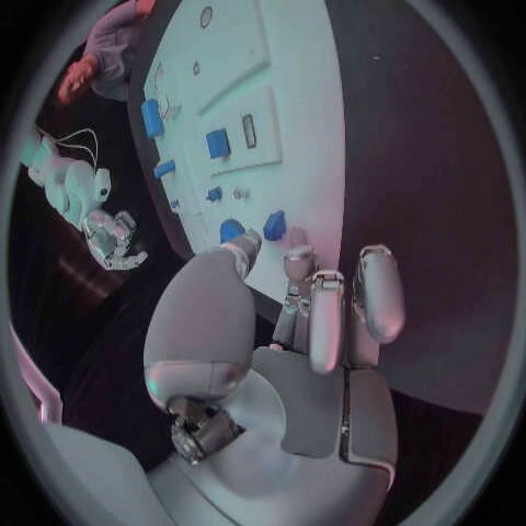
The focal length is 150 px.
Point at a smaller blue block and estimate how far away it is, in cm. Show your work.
Location: (218, 141)
Edges: (215, 130), (221, 157)
Apparent size = sqrt((221 - 215)^2 + (157 - 130)^2) = 28 px
Real size: about 2.4 cm
Depth = focal length * real size / apparent size = 150 * 2.4 / 28 = 12.9 cm
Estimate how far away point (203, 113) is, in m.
0.132
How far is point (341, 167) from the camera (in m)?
0.090
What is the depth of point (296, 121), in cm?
9.1
